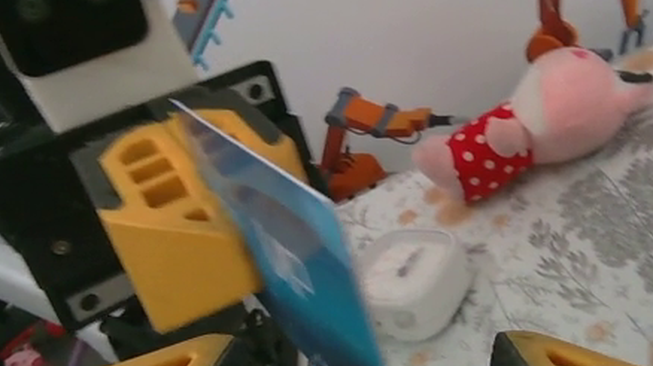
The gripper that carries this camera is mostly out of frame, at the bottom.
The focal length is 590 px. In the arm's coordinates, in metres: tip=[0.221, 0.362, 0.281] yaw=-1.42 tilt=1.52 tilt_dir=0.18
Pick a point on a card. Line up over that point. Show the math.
Card: at (292, 231)
Going straight down, the gripper lands at: (369, 362)
Error right in the image: about -0.001 m
Error up in the image: about 0.010 m
Image right, in the arm's axes = (cos(yaw), sin(yaw)) = (cos(-1.42), sin(-1.42)) = (0.150, -0.989)
Image up, in the arm's axes = (-sin(yaw), cos(yaw)) = (0.989, 0.150)
Move = error right * image right + error up * image up = -0.001 * (0.150, -0.989) + 0.010 * (0.989, 0.150) = (0.010, 0.002) m
Goal = tip + move = (0.221, 0.362) + (0.010, 0.002) = (0.231, 0.364) m
Length of the move = sqrt(0.010^2 + 0.002^2) = 0.010 m
Lined up before moving (within 0.02 m)? 0.010 < 0.02, so yes
